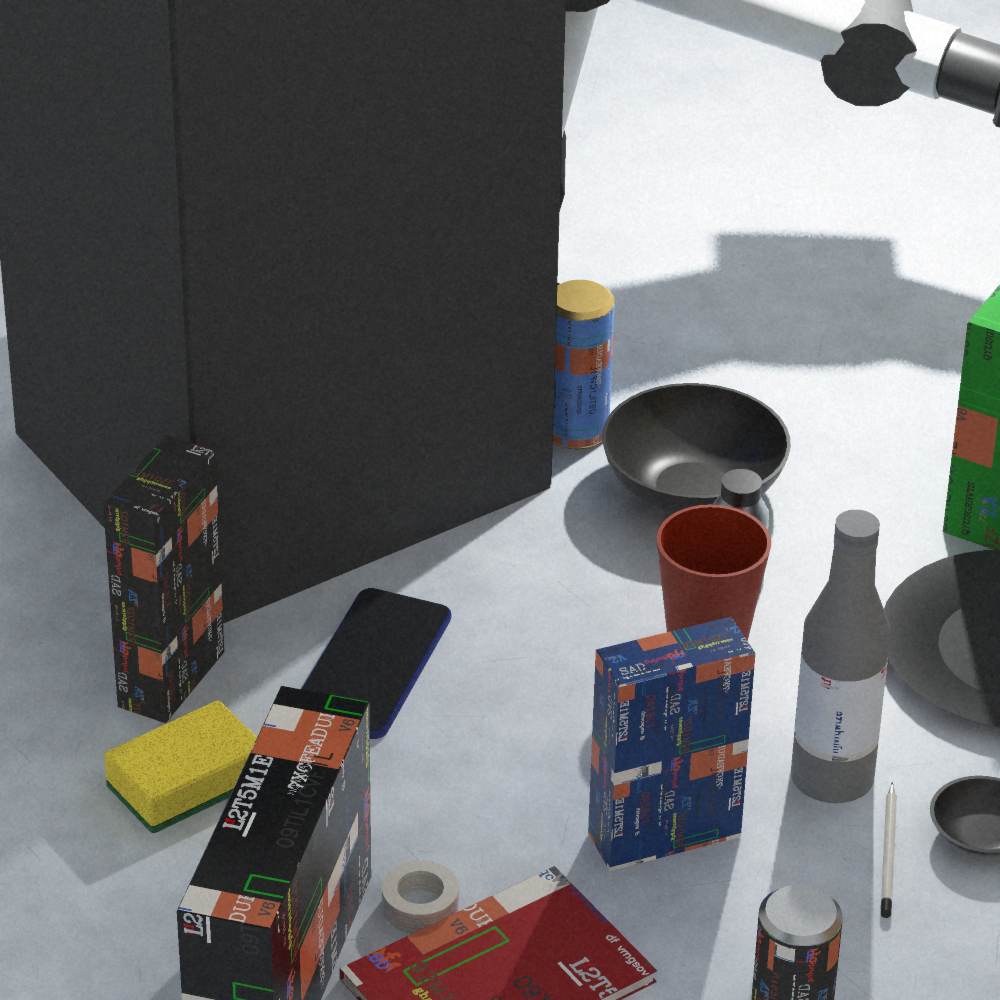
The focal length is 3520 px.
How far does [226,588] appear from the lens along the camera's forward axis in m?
2.620

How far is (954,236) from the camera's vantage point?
3.058 m

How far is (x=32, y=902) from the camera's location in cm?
240.6

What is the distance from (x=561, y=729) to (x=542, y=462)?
11.02 inches

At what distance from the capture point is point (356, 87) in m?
2.428

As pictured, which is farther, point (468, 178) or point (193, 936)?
point (468, 178)

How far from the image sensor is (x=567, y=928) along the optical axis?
2379 mm

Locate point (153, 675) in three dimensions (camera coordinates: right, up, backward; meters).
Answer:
(-0.249, -0.126, -2.525)

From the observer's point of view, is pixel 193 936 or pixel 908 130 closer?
pixel 193 936

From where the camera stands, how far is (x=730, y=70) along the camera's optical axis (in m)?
3.268

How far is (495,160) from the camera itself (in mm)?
2544

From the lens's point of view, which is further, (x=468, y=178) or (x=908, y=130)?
(x=908, y=130)

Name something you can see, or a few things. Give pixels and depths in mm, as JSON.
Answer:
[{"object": "box", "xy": [670, 742], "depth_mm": 2382}, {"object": "phone", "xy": [380, 653], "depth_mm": 2602}]

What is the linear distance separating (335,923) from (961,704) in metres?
0.514

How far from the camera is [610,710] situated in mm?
2358

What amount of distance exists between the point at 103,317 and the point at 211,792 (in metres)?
0.366

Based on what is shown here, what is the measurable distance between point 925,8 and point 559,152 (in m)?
0.890

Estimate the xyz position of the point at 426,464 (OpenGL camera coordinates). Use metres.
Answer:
(-0.056, 0.027, -2.675)
